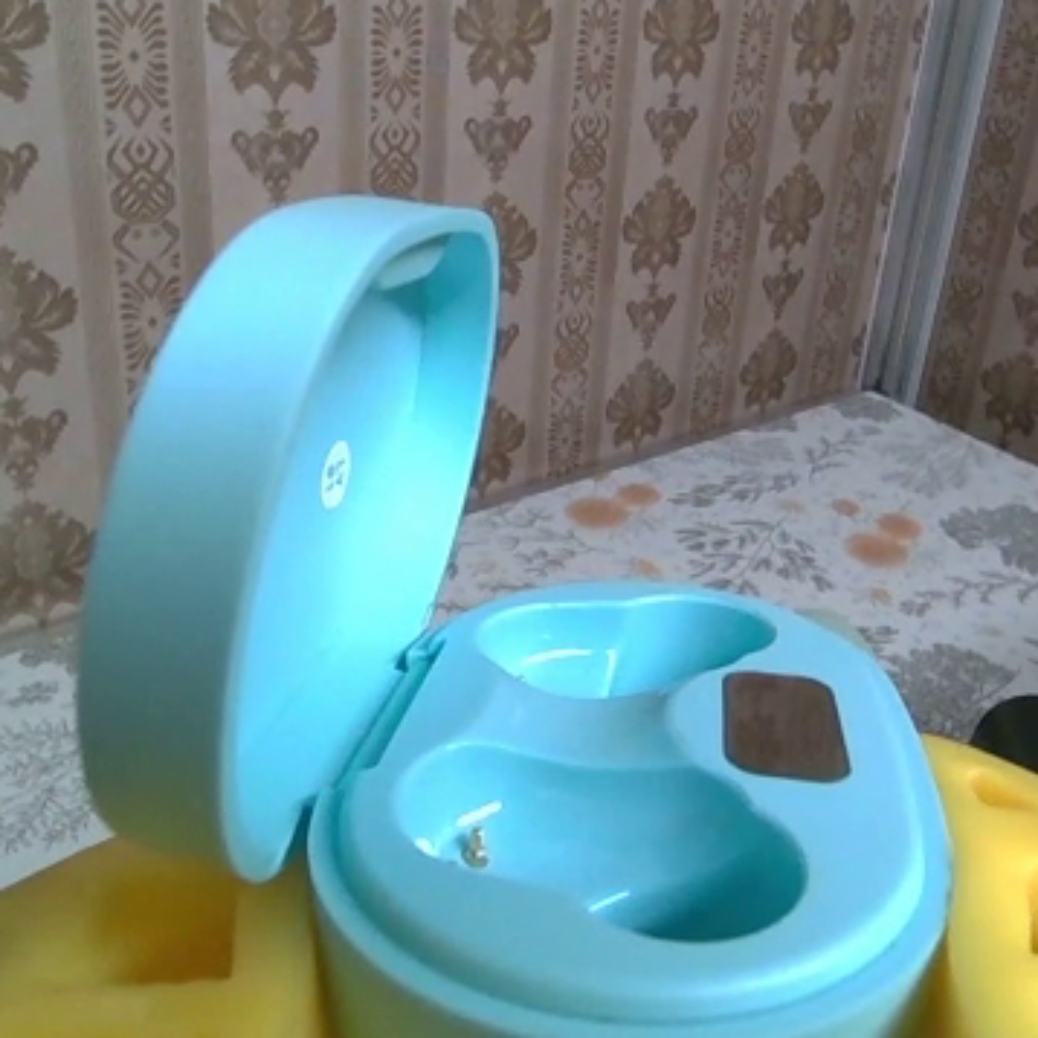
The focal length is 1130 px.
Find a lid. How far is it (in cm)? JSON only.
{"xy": [181, 706], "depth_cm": 5.6}
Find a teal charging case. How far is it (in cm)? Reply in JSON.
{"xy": [619, 827], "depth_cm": 7.0}
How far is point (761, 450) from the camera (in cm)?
84.6
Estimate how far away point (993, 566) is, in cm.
72.4
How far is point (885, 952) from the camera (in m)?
0.061
